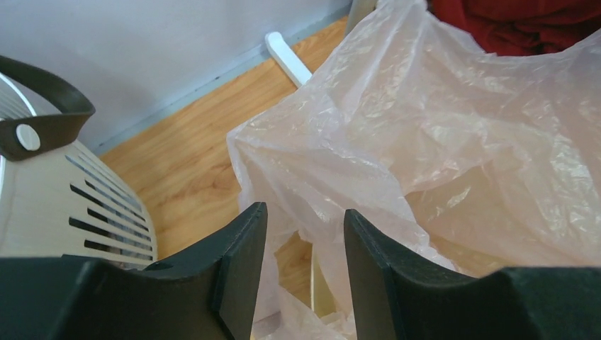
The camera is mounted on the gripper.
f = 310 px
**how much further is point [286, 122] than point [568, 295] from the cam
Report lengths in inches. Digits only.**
5.1

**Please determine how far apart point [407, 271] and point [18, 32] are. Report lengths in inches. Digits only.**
17.8

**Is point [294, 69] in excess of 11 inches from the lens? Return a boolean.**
true

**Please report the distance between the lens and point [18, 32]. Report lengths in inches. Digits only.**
12.8

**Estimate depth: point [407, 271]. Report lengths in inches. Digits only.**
2.9

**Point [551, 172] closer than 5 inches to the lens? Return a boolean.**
false

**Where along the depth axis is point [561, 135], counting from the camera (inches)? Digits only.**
8.4

